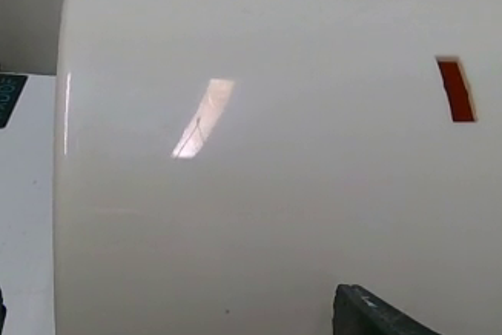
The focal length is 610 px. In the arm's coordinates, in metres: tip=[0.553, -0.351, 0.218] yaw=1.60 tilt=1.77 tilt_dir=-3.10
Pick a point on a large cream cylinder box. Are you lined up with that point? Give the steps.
Large cream cylinder box: at (290, 126)
Spot straight below the gripper: (163, 296)
Offset right in the image ≈ 0.029 m
Offset up in the image ≈ 0.028 m
Image right, in the arm's axes = (cos(yaw), sin(yaw)) = (cos(1.60), sin(1.60)) = (-0.029, 1.000)
Image up, in the arm's axes = (-sin(yaw), cos(yaw)) = (-1.000, -0.029)
Move = offset right × image right + offset up × image up = 0.029 × (-0.029, 1.000) + 0.028 × (-1.000, -0.029) = (-0.029, 0.028) m
New position = tip + move = (0.553, -0.351) + (-0.029, 0.028) = (0.524, -0.323) m
Length of the move = √((-0.029)² + 0.028²) = 0.040 m
Lined up (within 0.02 m)? 0.040 ≥ 0.02, so no
